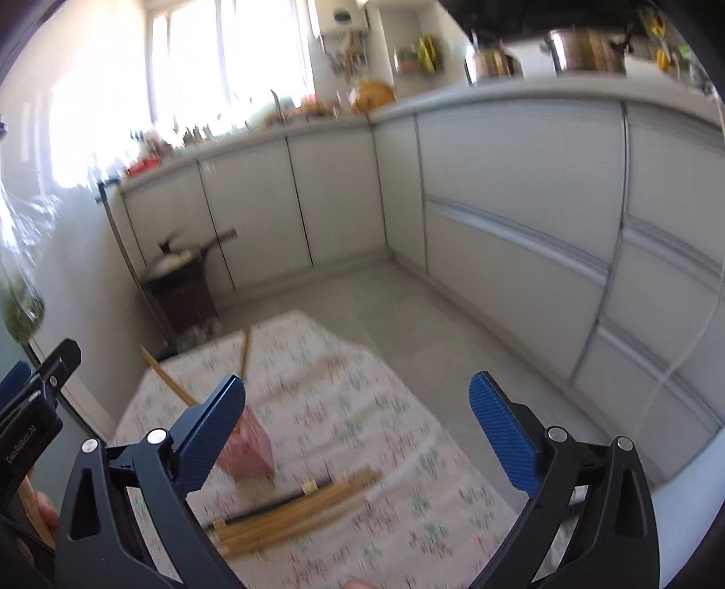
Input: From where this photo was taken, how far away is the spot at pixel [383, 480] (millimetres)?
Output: 306 millimetres or so.
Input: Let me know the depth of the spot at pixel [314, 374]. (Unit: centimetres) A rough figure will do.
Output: Its depth is about 49 centimetres.
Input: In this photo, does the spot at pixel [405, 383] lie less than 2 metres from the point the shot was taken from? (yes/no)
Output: yes
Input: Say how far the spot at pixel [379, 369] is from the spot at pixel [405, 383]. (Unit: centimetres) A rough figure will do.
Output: Estimated: 33 centimetres.
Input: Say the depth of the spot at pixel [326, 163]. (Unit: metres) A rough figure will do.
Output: I'd say 1.15 metres.
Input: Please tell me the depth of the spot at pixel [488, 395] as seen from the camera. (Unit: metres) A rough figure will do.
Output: The spot at pixel [488, 395] sits about 0.09 metres away.
